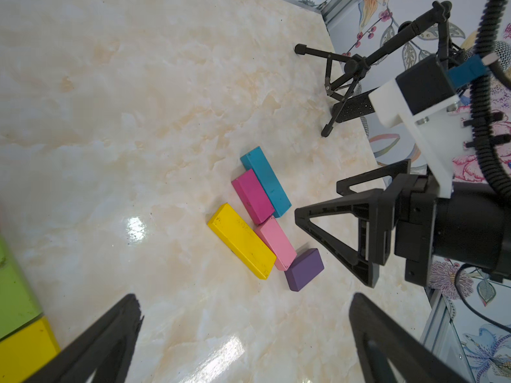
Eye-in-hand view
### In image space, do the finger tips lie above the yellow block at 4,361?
Yes.

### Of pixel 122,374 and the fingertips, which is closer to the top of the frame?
The fingertips.

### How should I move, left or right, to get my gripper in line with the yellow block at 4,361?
Left.

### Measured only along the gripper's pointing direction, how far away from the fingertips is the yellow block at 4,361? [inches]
0.5 in.

